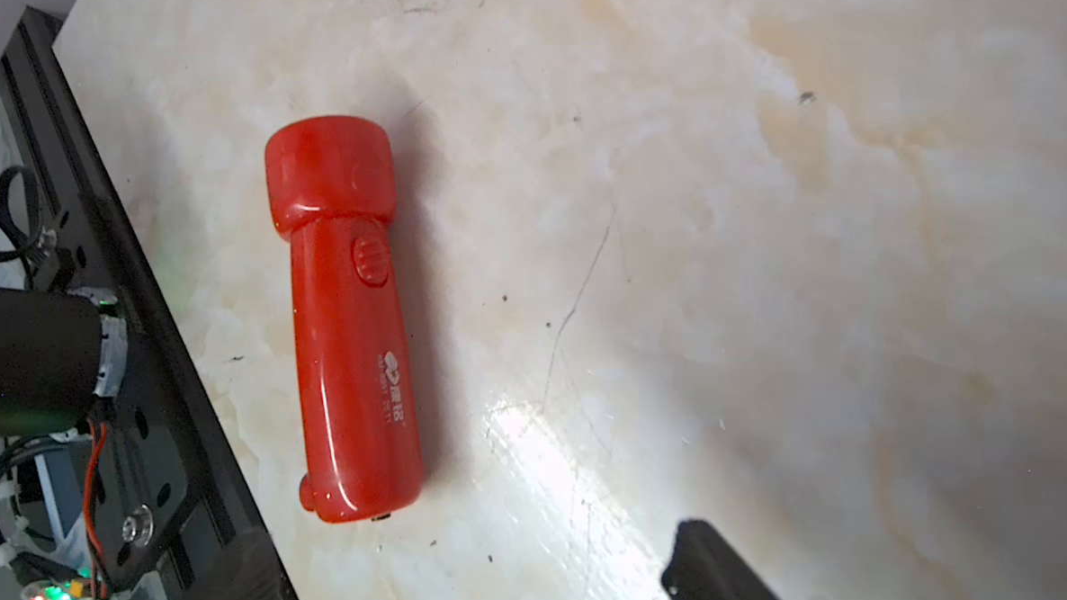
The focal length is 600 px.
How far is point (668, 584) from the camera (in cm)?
16.2
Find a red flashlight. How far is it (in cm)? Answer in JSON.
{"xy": [329, 155], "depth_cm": 21.3}
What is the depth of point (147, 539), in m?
0.261
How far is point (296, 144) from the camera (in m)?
0.214
